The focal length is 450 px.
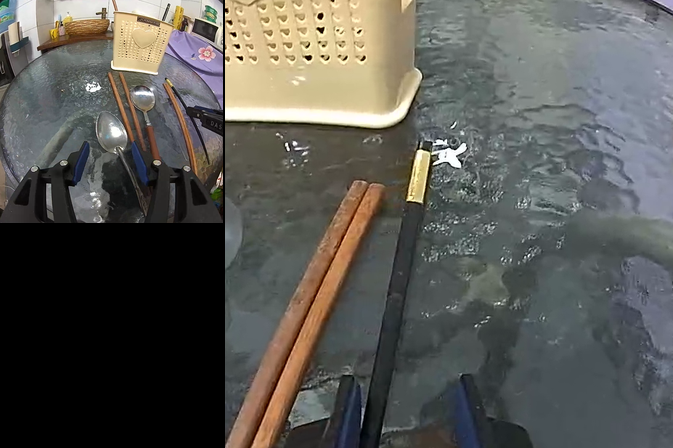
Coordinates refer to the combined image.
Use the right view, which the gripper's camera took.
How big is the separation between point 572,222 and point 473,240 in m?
0.044

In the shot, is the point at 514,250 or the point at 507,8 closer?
the point at 514,250

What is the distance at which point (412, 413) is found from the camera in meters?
0.127

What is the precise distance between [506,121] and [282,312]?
150 mm

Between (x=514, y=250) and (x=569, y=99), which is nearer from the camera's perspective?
(x=514, y=250)

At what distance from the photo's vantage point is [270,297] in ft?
0.503

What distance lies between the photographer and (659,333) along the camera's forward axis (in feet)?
0.489

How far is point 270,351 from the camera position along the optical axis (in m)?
0.133

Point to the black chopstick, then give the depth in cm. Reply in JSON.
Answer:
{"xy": [398, 284], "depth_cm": 15.8}

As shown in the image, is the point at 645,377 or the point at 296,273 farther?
the point at 296,273

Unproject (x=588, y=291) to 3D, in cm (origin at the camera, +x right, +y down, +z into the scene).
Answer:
(5.2, 2.4, 16.1)

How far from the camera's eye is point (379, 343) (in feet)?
0.467

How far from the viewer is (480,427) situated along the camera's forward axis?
0.087 metres

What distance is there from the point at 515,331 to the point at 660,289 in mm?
65

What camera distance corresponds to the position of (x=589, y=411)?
12.9 centimetres

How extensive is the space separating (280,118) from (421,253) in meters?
0.119

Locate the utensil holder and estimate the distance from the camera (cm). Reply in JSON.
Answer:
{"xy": [289, 1], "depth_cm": 17.5}

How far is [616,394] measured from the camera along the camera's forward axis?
0.436ft

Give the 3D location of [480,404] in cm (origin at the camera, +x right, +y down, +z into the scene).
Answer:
(0.8, 4.2, 10.0)
